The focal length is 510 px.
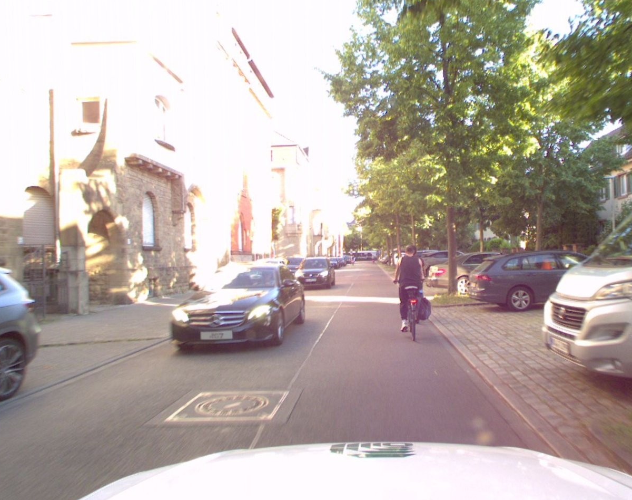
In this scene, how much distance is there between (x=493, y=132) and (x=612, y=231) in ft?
30.5

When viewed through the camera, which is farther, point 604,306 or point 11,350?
point 11,350

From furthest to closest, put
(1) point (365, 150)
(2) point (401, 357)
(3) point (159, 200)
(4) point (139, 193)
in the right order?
(3) point (159, 200) → (4) point (139, 193) → (1) point (365, 150) → (2) point (401, 357)

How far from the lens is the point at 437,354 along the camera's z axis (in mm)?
7732

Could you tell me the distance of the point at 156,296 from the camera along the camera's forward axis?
20044 mm

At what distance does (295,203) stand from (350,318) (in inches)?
1869

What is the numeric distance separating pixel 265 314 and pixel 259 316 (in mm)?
126

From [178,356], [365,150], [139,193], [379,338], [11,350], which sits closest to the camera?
[11,350]

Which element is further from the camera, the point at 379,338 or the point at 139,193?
the point at 139,193

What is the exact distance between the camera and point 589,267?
543 cm

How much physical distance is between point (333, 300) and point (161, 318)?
5977 millimetres

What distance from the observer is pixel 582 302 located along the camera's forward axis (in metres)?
5.03

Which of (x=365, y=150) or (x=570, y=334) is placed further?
(x=365, y=150)

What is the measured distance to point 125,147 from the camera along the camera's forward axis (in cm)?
1765

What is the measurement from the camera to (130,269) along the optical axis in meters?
18.0

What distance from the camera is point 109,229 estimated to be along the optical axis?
57.4ft

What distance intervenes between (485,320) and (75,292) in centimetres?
1104

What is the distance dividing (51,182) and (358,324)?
12.3 m

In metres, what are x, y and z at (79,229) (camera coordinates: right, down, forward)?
(-6.53, -0.56, 15.07)

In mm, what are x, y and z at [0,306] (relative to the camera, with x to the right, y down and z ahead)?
(-3587, 633, 6276)

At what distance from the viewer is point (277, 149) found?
197 ft

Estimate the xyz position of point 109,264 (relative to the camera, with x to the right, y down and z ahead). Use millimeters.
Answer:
(-6702, 467, 17700)

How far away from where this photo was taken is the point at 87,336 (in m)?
10.9
